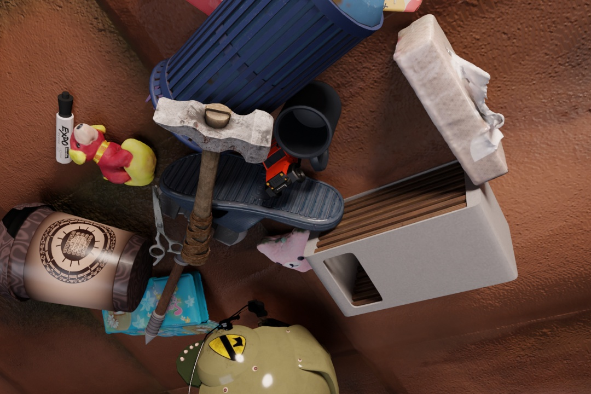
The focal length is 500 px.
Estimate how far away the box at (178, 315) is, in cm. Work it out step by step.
Edges: (102, 315), (206, 301)
Physical span: about 19.9 cm
Apparent span = sqrt((206 - 102)^2 + (315 - 301)^2) = 105 px
Depth = focal length * physical span / apparent span = 500 * 19.9 / 105 = 94.8 cm
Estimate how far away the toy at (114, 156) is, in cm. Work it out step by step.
Edges: (69, 138), (154, 173)
Physical span: about 14.2 cm
Apparent span = sqrt((154 - 69)^2 + (173 - 138)^2) = 92 px
Depth = focal length * physical span / apparent span = 500 * 14.2 / 92 = 77.2 cm
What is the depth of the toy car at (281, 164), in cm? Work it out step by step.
Edges: (274, 139), (274, 196)
Physical span: about 7.6 cm
Apparent span = 196 - 139 = 57 px
Depth = focal length * physical span / apparent span = 500 * 7.6 / 57 = 66.7 cm
